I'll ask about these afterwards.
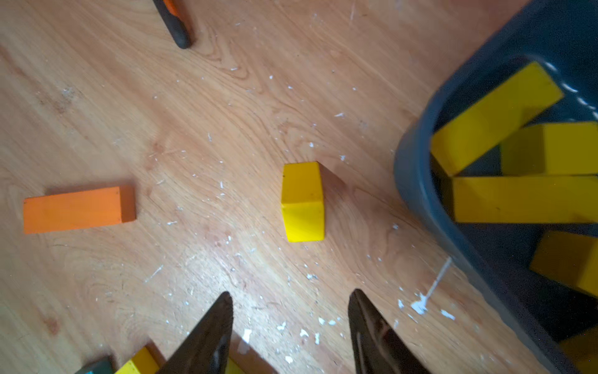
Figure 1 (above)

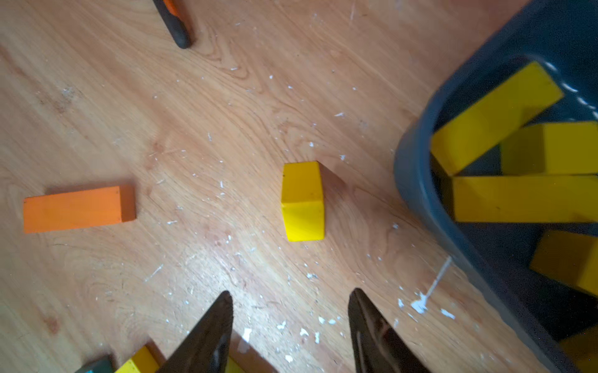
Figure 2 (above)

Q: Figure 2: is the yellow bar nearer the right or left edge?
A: Right.
